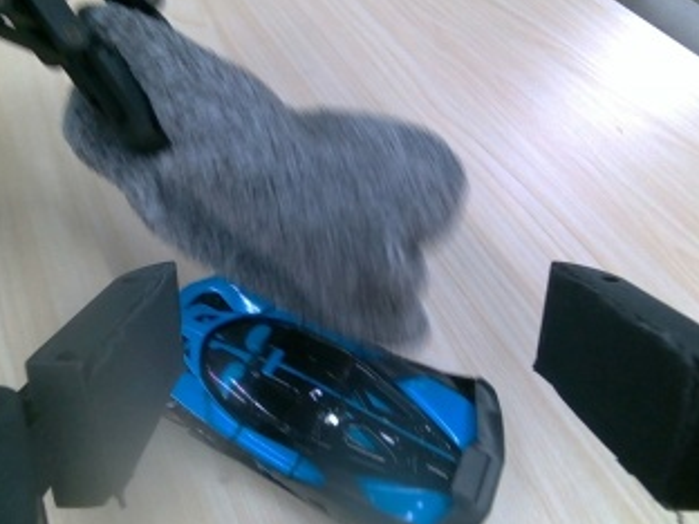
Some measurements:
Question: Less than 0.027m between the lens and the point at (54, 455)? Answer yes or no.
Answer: No

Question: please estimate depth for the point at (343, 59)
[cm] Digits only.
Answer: 35

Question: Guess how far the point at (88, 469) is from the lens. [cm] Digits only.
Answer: 6

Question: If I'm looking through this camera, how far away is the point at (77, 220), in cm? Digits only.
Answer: 25

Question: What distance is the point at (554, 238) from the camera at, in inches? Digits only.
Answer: 11

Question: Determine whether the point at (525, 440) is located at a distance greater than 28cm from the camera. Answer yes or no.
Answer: No

